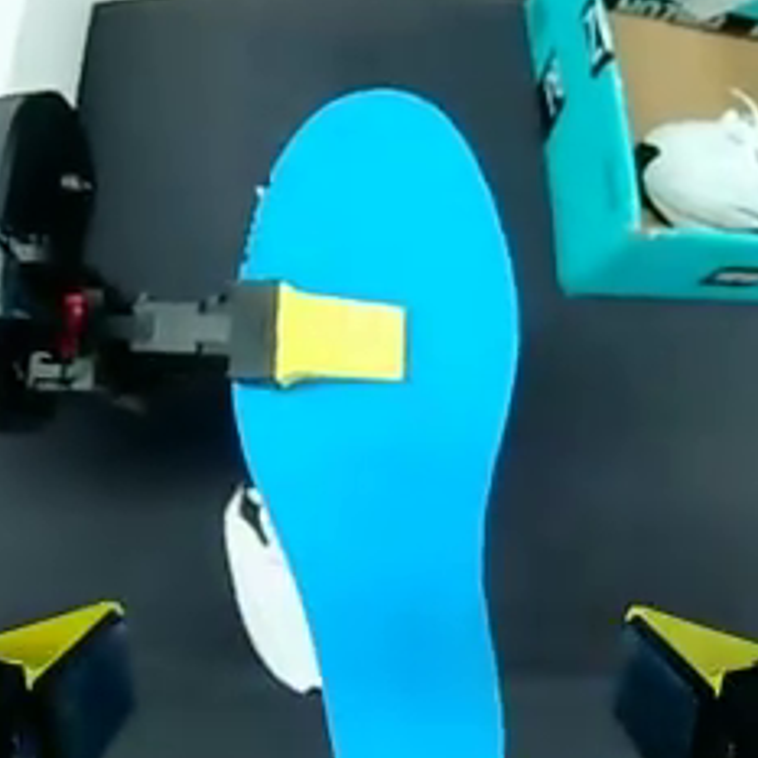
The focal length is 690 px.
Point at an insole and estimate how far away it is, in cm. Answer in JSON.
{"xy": [379, 209], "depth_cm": 21.5}
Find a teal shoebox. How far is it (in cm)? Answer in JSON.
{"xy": [658, 14], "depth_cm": 55.8}
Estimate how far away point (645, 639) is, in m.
0.10
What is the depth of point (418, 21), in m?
0.56
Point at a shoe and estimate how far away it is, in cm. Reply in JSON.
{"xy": [740, 170], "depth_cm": 47.8}
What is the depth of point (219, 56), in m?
0.55
